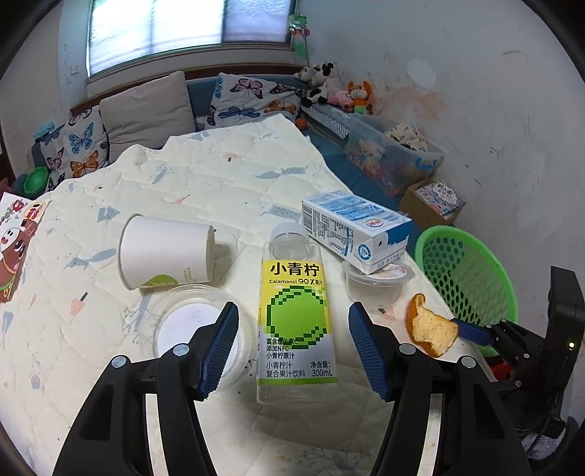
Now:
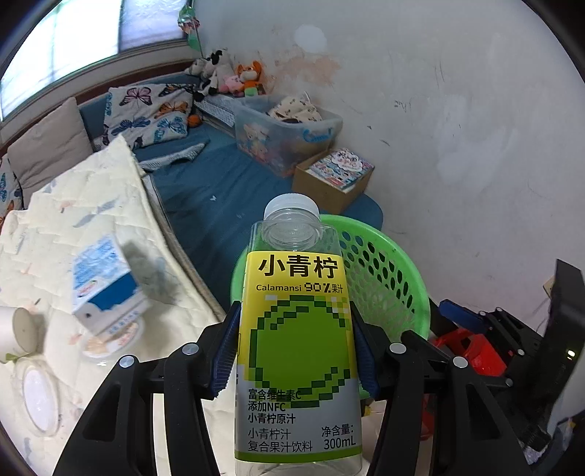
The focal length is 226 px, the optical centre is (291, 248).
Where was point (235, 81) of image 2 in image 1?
[345, 96]
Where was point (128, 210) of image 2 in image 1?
[323, 181]
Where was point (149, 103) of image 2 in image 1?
[260, 96]
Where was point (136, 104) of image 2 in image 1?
[247, 94]
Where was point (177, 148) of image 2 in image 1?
hidden
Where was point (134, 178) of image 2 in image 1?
[317, 156]
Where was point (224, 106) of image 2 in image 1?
[335, 117]
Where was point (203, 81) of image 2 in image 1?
[311, 89]
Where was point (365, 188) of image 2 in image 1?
[455, 220]
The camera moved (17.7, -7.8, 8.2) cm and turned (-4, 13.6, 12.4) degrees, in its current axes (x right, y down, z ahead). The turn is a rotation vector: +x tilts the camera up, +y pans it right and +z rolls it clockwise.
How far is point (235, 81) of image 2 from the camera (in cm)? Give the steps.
Match in image 1: (345, 96)
Lens distortion: too large to triangulate
Depth ≈ 100.8 cm
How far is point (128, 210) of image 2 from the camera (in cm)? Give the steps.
Match in image 1: (323, 181)
Lens distortion: too large to triangulate
Depth ≈ 25.7 cm
